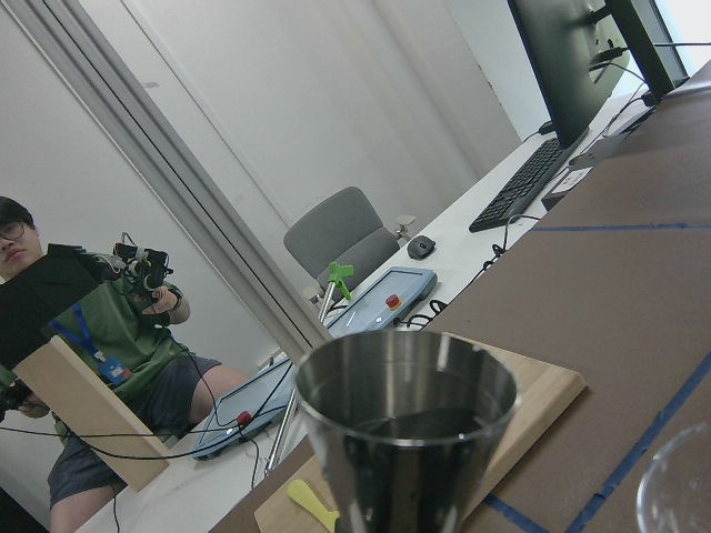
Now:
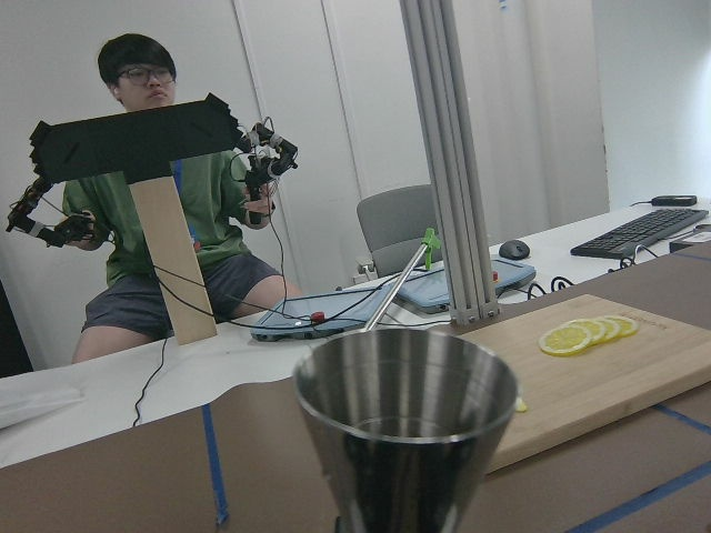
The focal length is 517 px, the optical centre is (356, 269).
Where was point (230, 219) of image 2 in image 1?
[154, 324]
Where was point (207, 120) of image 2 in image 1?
[58, 272]
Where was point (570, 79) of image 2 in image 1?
[429, 32]
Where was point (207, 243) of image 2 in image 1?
[136, 365]
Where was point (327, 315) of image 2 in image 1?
[252, 413]
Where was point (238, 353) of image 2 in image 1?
[188, 484]
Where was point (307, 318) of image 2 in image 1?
[235, 422]
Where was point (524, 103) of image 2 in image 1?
[400, 71]
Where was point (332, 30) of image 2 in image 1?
[187, 85]
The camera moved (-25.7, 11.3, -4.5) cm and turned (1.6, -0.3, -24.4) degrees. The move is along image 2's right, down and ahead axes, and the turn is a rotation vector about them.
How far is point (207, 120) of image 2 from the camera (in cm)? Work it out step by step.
Same point in image 1: (58, 272)
Lens distortion: small
Without the rotation = (58, 272) rotated by (-1.6, 0.3, 24.4) degrees = (85, 164)
Parallax in x = 85 - 207 = -122 px
Pixels from centre = 85 - 356 = -271 px
Depth = (focal length × move right - pixels from centre × move ahead) / parallax = (517 × (-25.7) - (-271) × (-4.5)) / (-122) = (-13286.9 - 1219.5) / (-122) = -14506.4 / (-122) = 118.9 cm
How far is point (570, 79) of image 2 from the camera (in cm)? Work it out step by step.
Same point in image 1: (429, 32)
Lens distortion: small
Without the rotation = (429, 32) rotated by (-1.6, 0.3, 24.4) degrees = (518, 100)
Parallax in x = 518 - 570 = -52 px
Pixels from centre = 518 - 356 = 162 px
Depth = (focal length × move right - pixels from centre × move ahead) / parallax = (517 × (-25.7) - 162 × (-4.5)) / (-52) = (-13286.9 - (-729)) / (-52) = -12557.9 / (-52) = 241.5 cm
